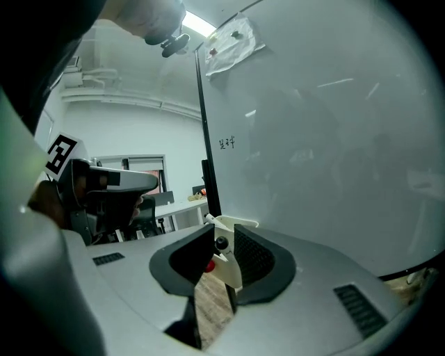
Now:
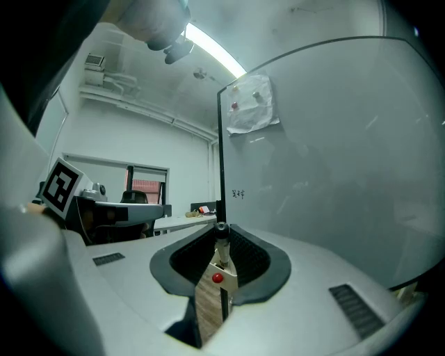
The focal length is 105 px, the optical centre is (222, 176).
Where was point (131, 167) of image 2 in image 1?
[126, 160]
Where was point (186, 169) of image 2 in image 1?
[182, 152]
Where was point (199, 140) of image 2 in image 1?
[191, 121]
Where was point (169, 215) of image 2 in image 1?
[171, 201]
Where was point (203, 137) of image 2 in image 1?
[195, 117]
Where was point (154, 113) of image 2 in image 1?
[140, 100]
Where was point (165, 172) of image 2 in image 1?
[162, 159]
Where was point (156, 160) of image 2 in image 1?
[149, 148]
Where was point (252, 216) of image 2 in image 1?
[250, 169]
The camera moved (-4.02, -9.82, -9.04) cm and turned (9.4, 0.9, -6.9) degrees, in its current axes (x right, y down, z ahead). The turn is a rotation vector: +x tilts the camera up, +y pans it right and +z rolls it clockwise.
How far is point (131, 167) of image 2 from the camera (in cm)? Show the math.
Match in image 1: (126, 160)
Lens distortion: too large to triangulate
Estimated depth ≈ 170.6 cm
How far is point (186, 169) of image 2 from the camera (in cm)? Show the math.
Match in image 1: (182, 152)
Lens distortion: small
With the camera's turn undone = (182, 152) rotated by (-9.4, -0.9, 6.9) degrees = (183, 165)
Parallax in y = 165 - 169 = -4 px, too small to triangulate
Estimated depth ≈ 245.0 cm
